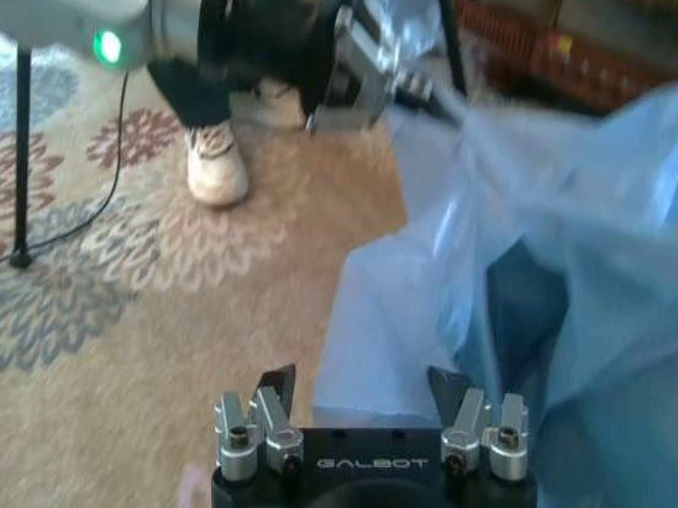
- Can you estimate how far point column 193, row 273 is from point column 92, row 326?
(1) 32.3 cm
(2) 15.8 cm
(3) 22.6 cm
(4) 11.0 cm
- (2) 15.8 cm
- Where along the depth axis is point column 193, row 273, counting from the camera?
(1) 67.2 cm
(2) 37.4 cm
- (1) 67.2 cm
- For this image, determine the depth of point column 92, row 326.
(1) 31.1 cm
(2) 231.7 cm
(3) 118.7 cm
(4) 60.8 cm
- (4) 60.8 cm
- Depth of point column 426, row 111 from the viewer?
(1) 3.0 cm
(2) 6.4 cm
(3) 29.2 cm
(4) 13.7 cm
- (3) 29.2 cm
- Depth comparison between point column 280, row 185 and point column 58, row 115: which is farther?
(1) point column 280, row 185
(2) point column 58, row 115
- (2) point column 58, row 115
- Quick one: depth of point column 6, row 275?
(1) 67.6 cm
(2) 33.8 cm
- (1) 67.6 cm
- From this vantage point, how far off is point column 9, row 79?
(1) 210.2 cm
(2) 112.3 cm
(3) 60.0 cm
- (2) 112.3 cm
